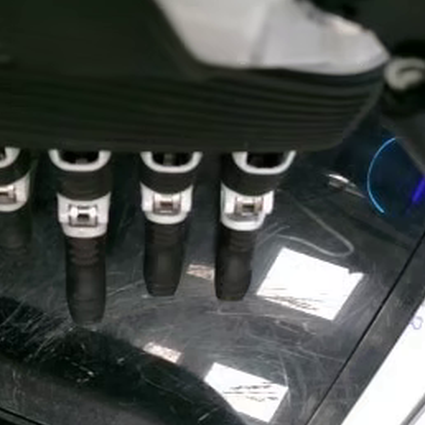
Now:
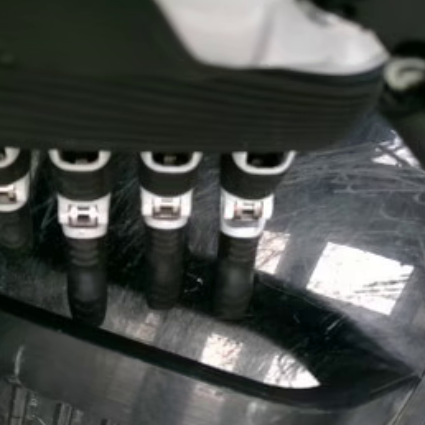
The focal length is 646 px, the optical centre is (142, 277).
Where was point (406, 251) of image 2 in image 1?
[267, 363]
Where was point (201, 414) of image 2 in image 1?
out of view
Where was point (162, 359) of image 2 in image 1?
out of view
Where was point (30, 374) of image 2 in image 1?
out of view
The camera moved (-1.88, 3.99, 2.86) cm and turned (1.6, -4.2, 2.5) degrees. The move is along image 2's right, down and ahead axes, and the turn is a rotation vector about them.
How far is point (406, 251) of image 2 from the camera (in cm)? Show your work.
Match in image 1: (267, 363)
Lens distortion: too large to triangulate
Estimated depth: about 17.2 cm
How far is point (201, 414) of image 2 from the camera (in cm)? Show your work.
Match in image 1: out of view, so can't triangulate
Estimated depth: about 18.0 cm
